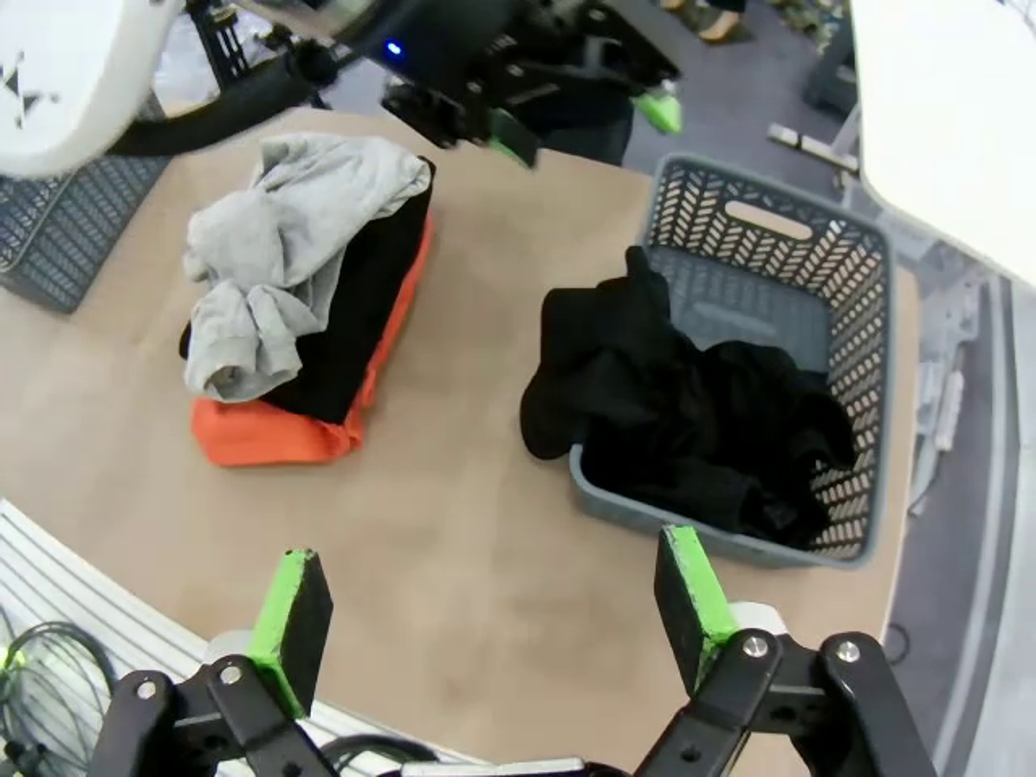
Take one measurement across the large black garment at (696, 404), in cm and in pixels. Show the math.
Physical size ≈ 22.9 cm
Edges: (540, 330), (816, 461)
Size in the image = √((816 − 540)² + (461 − 330)²) = 306 px
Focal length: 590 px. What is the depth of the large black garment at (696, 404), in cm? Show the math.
Distance = focal length × physical size ÷ size in the image = 590 × 22.9 ÷ 306 = 44.2 cm
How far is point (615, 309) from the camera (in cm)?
39.2
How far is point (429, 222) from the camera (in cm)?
58.3
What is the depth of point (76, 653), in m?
0.560
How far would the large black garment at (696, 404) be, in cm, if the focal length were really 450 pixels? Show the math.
Distance = focal length × physical size ÷ size in the image = 450 × 22.9 ÷ 306 = 33.7 cm
